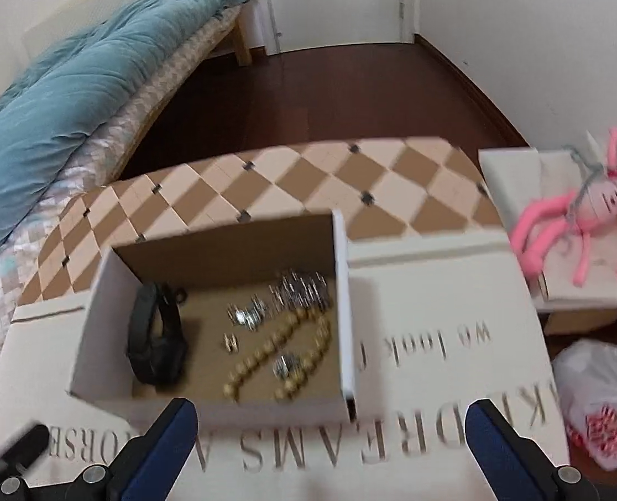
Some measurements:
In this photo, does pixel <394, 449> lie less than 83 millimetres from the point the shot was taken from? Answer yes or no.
No.
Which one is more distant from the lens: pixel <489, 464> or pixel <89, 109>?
Pixel <89, 109>.
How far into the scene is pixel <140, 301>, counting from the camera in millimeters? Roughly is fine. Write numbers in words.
Two hundred seventeen millimetres.
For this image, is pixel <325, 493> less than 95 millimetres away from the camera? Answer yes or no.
No.
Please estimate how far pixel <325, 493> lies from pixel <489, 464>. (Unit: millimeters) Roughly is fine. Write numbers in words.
One hundred thirty-nine millimetres.
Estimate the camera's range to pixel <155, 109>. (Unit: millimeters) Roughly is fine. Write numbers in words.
Seven hundred fifty-seven millimetres.
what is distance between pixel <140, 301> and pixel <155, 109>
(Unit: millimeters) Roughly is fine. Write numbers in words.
Seven hundred twenty-six millimetres.
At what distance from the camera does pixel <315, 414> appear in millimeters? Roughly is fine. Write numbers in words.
One hundred seventy-one millimetres.
